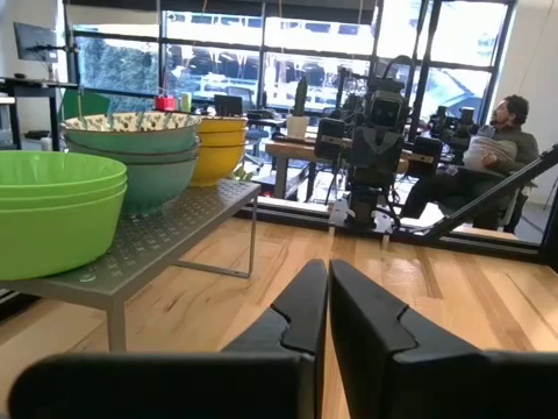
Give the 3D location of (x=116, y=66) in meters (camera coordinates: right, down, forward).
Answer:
(-1.788, -1.573, 4.222)

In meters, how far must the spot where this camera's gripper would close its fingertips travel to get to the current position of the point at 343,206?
0.732

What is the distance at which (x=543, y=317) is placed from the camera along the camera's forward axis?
19.61 inches

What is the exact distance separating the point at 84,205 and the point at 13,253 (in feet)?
0.142

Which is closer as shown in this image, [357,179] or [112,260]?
[112,260]

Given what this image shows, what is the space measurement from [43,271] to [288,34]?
3.947 m

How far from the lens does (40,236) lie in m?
0.212

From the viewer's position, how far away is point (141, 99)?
423.6 cm

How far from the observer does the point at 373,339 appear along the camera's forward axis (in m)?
0.066

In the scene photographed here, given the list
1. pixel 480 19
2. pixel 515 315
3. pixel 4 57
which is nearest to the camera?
pixel 515 315

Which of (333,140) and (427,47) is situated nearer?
(333,140)

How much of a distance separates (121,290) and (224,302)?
0.258m

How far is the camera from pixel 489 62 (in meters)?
3.384

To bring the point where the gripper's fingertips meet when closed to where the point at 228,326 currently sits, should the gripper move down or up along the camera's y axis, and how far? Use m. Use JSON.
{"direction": "down", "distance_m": 0.112}

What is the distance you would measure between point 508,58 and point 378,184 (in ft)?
11.452

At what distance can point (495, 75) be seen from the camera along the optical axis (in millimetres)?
3382

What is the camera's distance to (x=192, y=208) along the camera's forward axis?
38.7 cm

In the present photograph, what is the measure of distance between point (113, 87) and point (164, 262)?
4.603 meters

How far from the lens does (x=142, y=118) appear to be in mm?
404

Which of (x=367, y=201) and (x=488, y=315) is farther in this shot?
(x=367, y=201)

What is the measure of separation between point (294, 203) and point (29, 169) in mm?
655

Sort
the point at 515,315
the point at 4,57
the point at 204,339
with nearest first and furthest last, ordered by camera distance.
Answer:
the point at 204,339 < the point at 515,315 < the point at 4,57

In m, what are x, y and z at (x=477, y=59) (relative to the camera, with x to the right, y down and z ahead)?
(1.835, -1.383, 3.399)

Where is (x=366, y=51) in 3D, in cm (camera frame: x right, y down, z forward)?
(85.3, -152.9, 362.3)

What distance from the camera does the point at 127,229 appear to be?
1.028 ft

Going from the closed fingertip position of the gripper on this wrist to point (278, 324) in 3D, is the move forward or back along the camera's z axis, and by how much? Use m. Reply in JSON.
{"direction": "back", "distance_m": 0.042}

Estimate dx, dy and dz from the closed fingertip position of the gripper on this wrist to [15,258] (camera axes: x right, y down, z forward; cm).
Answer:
(-16.0, 0.7, 10.3)
